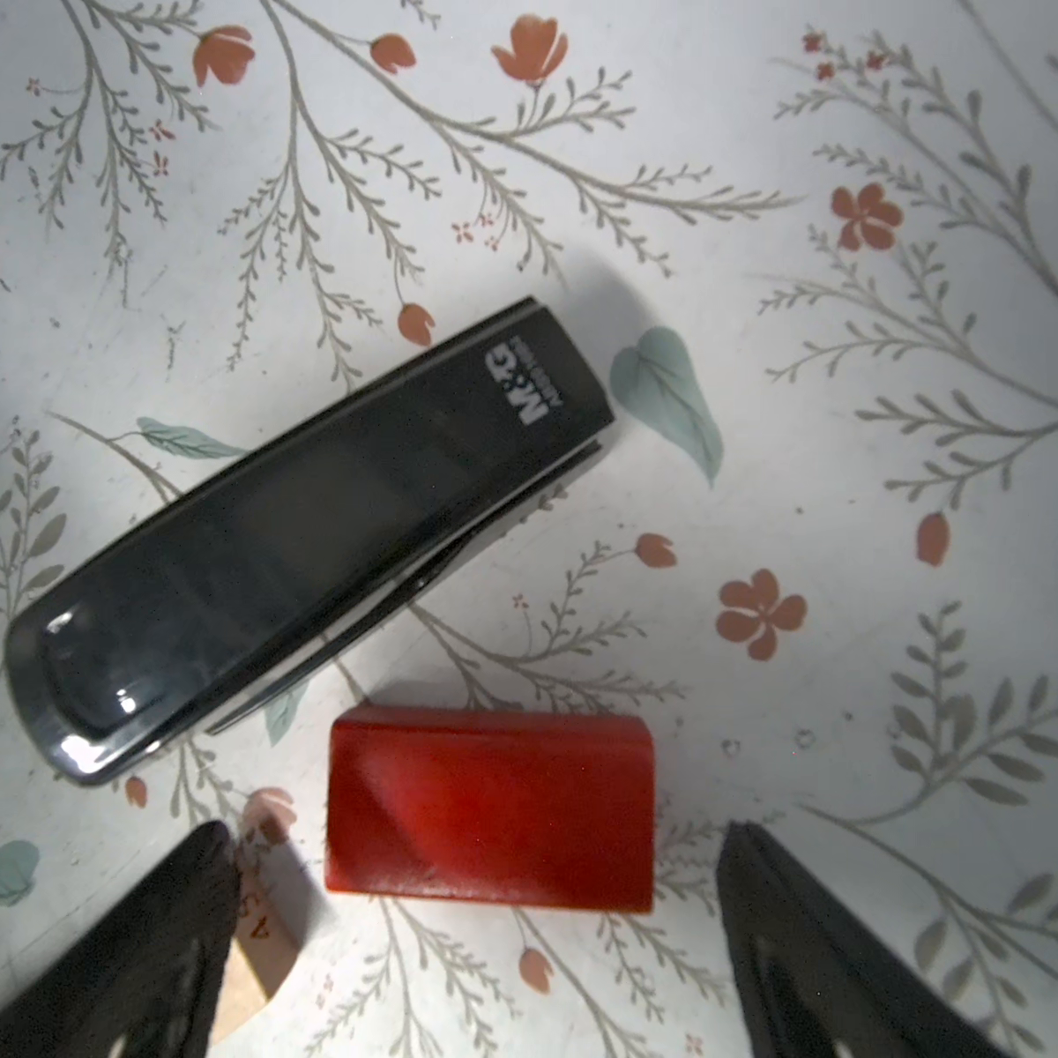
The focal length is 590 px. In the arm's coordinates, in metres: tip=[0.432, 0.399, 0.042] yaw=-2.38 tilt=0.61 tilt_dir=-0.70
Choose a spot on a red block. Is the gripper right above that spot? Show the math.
Red block: at (489, 811)
Going straight down, the gripper lands at: (490, 831)
Gap right in the picture ~ 0.001 m
Gap up in the picture ~ 0.004 m
Picture right, in the arm's axes = (cos(yaw), sin(yaw)) = (cos(-2.38), sin(-2.38)) = (-0.724, -0.690)
Picture up, in the arm's axes = (-sin(yaw), cos(yaw)) = (0.690, -0.724)
Move = gap right * picture right + gap up * picture up = 0.001 * (-0.724, -0.690) + 0.004 * (0.690, -0.724) = (0.002, -0.004) m
Goal = tip + move = (0.432, 0.399) + (0.002, -0.004) = (0.434, 0.395) m
Distance to move = sqrt(0.002**2 + (-0.004)**2) = 0.004 m
Lined up (within 0.02 m)? 0.004 < 0.02, so yes
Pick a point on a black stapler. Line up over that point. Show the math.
Black stapler: at (301, 551)
Going straight down, the gripper lands at: (490, 831)
Gap right in the picture ~ -0.026 m
Gap up in the picture ~ 0.045 m
Picture right, in the arm's axes = (cos(yaw), sin(yaw)) = (cos(-2.38), sin(-2.38)) = (-0.724, -0.690)
Picture up, in the arm's axes = (-sin(yaw), cos(yaw)) = (0.690, -0.724)
Move = gap right * picture right + gap up * picture up = -0.026 * (-0.724, -0.690) + 0.045 * (0.690, -0.724) = (0.050, -0.015) m
Goal = tip + move = (0.432, 0.399) + (0.050, -0.015) = (0.482, 0.384) m
Distance to move = sqrt(0.050**2 + (-0.015)**2) = 0.052 m
Already lined up (within 0.02 m)? 0.052 >= 0.02, so no
